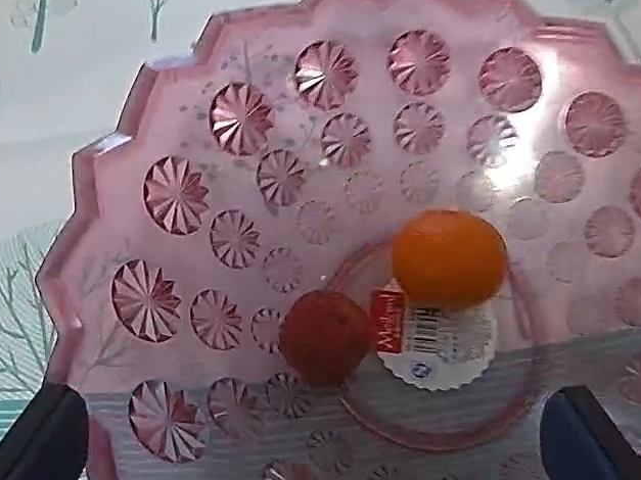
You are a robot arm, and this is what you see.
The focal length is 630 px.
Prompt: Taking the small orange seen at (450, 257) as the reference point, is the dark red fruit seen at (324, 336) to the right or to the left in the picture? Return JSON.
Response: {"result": "left"}

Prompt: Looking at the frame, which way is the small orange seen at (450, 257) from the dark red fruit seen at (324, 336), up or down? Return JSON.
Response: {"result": "up"}

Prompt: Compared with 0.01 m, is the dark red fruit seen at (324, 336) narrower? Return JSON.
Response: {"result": false}

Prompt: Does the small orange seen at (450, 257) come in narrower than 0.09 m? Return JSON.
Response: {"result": true}

